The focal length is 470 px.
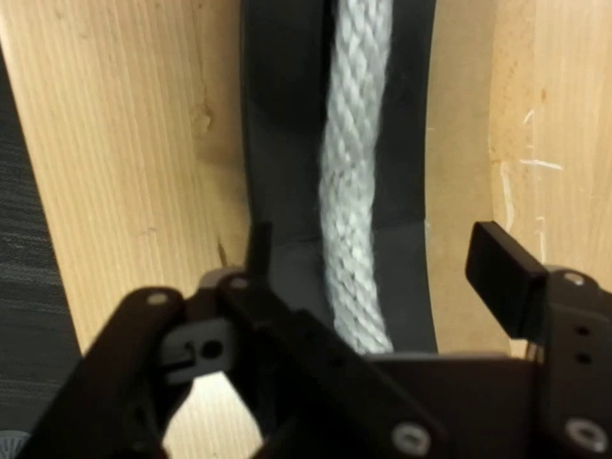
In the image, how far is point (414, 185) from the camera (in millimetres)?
171

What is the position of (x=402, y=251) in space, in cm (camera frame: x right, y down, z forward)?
(3.6, 0.8, 17.6)

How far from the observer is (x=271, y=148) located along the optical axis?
154 millimetres

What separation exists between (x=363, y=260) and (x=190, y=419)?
159mm

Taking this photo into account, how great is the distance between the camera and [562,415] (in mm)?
74

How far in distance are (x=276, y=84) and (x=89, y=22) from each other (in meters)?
0.111

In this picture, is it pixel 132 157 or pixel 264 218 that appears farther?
pixel 132 157

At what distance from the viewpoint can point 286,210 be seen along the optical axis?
15.9 centimetres

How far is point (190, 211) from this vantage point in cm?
23.3

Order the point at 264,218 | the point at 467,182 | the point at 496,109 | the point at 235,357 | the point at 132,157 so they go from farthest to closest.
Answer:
the point at 496,109 → the point at 132,157 → the point at 467,182 → the point at 264,218 → the point at 235,357

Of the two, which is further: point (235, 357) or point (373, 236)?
point (373, 236)

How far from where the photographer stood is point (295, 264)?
0.165 meters

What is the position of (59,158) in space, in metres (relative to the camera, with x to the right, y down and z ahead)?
(-0.115, -0.033, 0.216)

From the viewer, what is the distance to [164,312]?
0.107 m

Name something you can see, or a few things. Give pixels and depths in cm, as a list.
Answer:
- platform [286, 128]: 15.3 cm

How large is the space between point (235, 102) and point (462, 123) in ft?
0.343

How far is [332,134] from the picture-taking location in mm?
151
